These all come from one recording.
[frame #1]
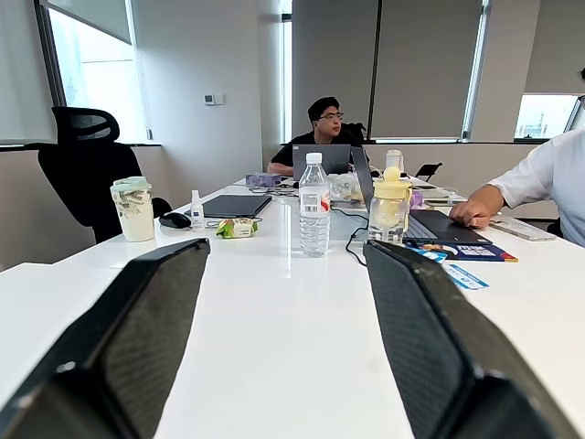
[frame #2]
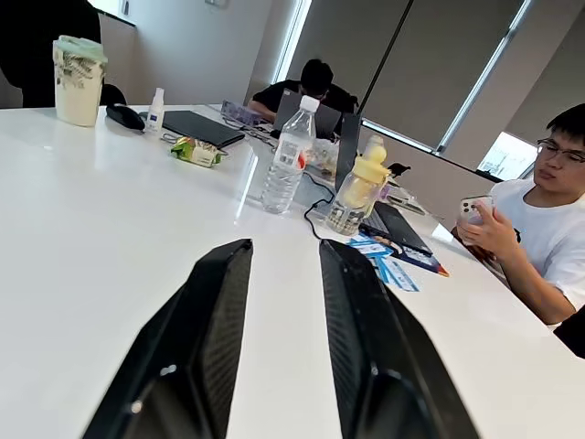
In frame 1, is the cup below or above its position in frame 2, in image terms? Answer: below
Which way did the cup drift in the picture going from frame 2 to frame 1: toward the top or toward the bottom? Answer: toward the bottom
